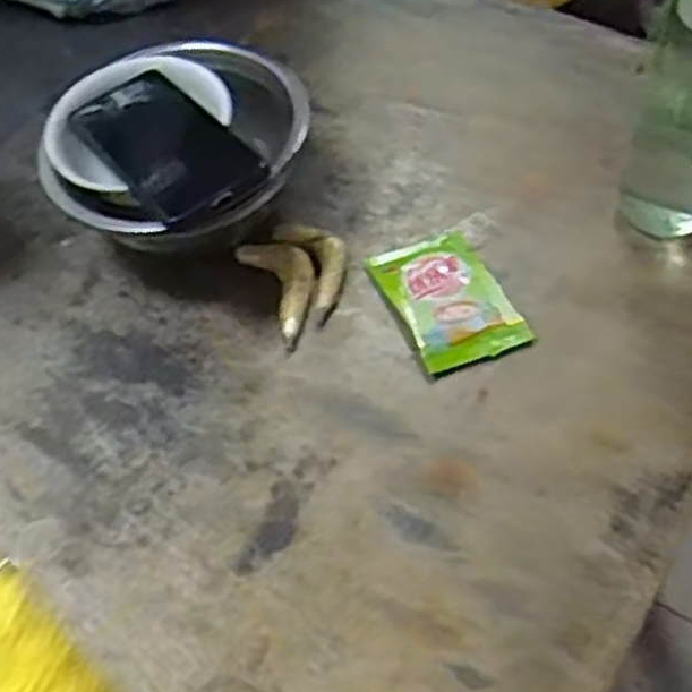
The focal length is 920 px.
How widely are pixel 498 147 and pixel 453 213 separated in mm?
83

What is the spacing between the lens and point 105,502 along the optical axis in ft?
1.83

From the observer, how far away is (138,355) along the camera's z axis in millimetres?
622

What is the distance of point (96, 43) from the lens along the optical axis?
83.4 cm

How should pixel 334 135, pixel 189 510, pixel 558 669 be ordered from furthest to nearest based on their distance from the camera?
pixel 334 135 → pixel 189 510 → pixel 558 669

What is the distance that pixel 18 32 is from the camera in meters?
0.85

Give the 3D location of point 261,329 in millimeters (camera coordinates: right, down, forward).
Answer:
(-59, -11, 633)

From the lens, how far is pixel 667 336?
625 millimetres

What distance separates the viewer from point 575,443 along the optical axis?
57.8 cm

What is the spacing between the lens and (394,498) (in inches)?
21.70

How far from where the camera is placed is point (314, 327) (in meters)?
0.63

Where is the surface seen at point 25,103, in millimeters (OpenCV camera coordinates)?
(-274, -206, 789)

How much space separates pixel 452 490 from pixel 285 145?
26.6cm

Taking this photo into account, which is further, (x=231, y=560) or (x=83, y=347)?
(x=83, y=347)

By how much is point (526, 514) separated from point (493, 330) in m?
0.13

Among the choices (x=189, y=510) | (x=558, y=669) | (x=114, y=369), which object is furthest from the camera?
(x=114, y=369)

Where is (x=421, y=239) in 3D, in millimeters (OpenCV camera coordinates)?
(56, -78, 680)

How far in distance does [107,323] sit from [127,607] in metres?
0.21

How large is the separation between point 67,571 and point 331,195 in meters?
0.35

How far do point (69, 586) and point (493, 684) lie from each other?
0.24 meters

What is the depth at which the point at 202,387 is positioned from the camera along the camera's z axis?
604mm

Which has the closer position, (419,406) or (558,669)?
(558,669)

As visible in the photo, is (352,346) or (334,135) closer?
(352,346)
